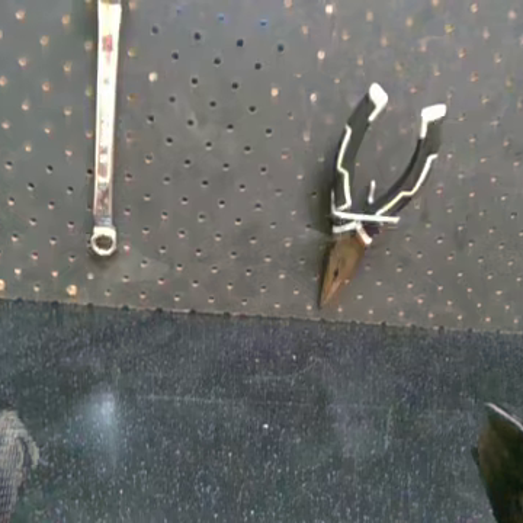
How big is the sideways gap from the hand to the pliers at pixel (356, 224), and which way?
Should be 6.4 centimetres to the right.
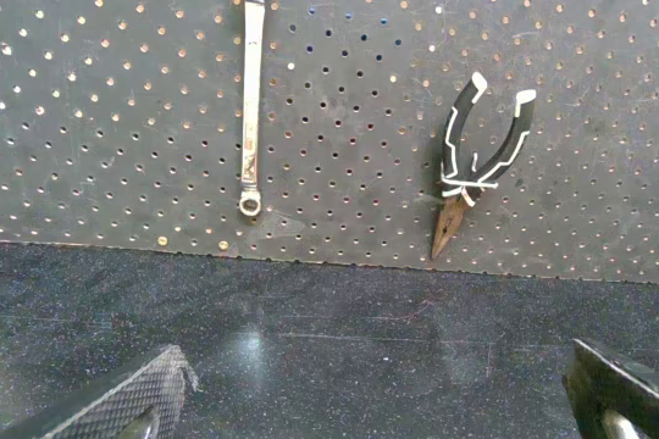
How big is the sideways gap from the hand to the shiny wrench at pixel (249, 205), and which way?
Should be 11.4 centimetres to the left.
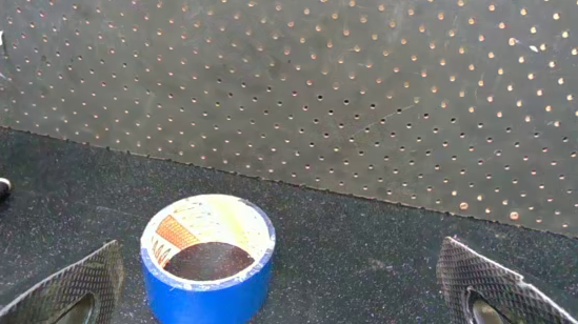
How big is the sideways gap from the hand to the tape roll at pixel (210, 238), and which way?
Should be 6.2 centimetres to the left.
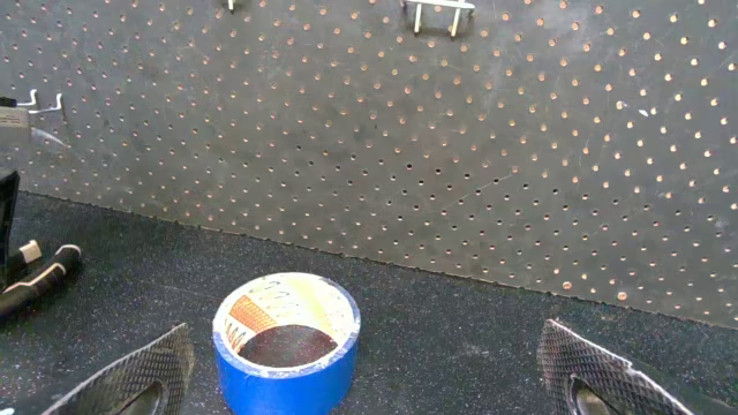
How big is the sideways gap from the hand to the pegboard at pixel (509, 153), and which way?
Should be 11.6 centimetres to the right.
